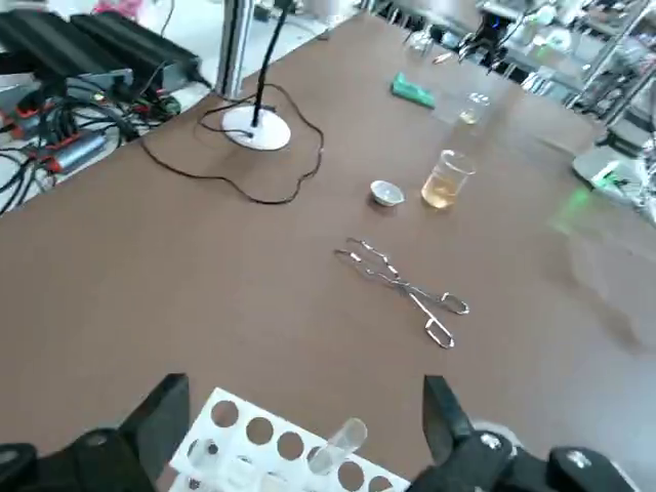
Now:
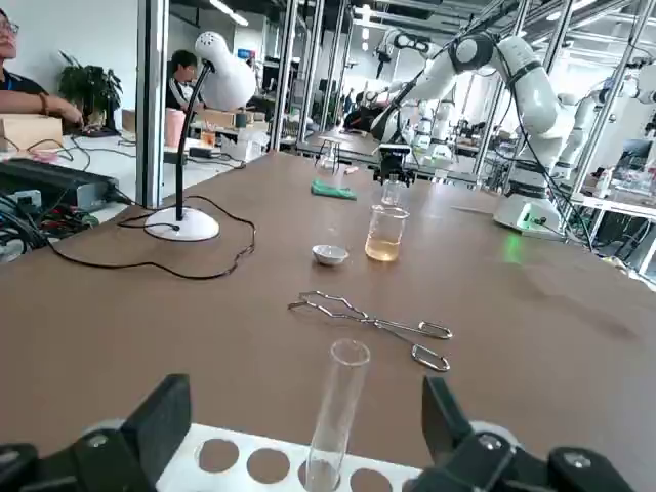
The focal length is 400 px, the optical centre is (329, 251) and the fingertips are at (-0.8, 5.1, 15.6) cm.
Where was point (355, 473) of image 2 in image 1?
[344, 464]
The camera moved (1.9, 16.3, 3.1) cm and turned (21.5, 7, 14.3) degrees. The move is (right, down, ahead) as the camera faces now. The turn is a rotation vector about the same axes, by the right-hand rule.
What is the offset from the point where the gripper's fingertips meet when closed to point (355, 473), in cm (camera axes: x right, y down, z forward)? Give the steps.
Same point in image 1: (344, 464)
Lens distortion: small
Without the rotation = (344, 464) rotated by (-21.5, -7, -14.3) degrees = (385, 706)
Parallax in y = 706 - 473 = 233 px
Pixels from centre = 706 - 251 = 455 px
Depth = (focal length × move down - pixels from centre × move ahead) / parallax = (400 × 16.3 - 455 × 3.1) / 233 = (6520 - 1410.5) / 233 = 5109.5 / 233 = 21.9 cm
Right of the camera = (x - centre x) × depth / focal length = (355 - 329) × 21.9 / 400 = 1.4 cm
Down from the camera = (y - centre y) × depth / focal length = (473 - 251) × 21.9 / 400 = 12.2 cm
From the fingertips = (right, down, depth) - fingertips = (1.4, 12.2, 21.9) - (-0.8, 5.1, 15.6) = (2.2, 7.1, 6.3) cm
Between the fingers? no
